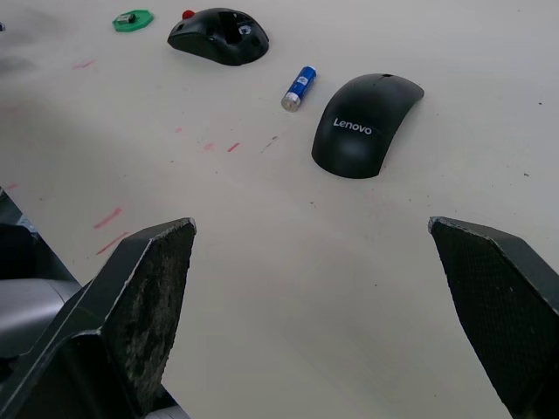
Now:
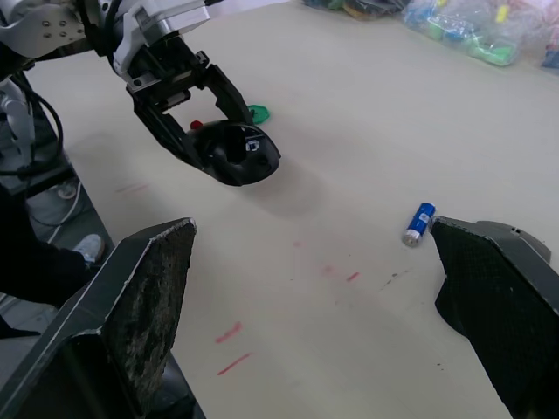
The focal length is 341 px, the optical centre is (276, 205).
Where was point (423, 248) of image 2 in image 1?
[303, 111]
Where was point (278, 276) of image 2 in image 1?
[157, 160]
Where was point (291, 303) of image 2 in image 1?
[170, 180]
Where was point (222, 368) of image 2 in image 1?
[100, 249]
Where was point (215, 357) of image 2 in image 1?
[93, 241]
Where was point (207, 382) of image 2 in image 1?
[85, 264]
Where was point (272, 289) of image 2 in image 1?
[152, 172]
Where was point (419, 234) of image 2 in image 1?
[298, 96]
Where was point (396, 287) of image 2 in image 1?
[274, 148]
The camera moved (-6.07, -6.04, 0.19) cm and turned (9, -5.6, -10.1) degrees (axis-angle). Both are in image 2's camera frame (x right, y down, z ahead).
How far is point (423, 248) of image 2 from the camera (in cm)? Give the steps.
Same point in image 1: (303, 111)
Lens distortion: small
Without the rotation = (303, 111) rotated by (-9, 5.6, 10.1) degrees = (347, 174)
Disparity in x = 347 - 423 = -76 px
Pixels from centre = 347 - 276 = 71 px
Depth = (focal length · move right - pixels from centre · move ahead) / disparity = (341 · (-6.07) - 71 · 0.19) / (-76) = (-2069.87 - 13.49) / (-76) = -2083.36 / (-76) = 27.4 cm
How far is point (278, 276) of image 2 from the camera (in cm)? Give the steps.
Same point in image 1: (157, 160)
Lens distortion: small
Without the rotation = (157, 160) rotated by (-9, 5.6, 10.1) degrees = (199, 198)
Disparity in x = 199 - 278 = -79 px
Pixels from centre = 199 - 276 = -77 px
Depth = (focal length · move right - pixels from centre · move ahead) / disparity = (341 · (-6.07) - (-77) · 0.19) / (-79) = (-2069.87 - (-14.63)) / (-79) = -2055.24 / (-79) = 26.0 cm
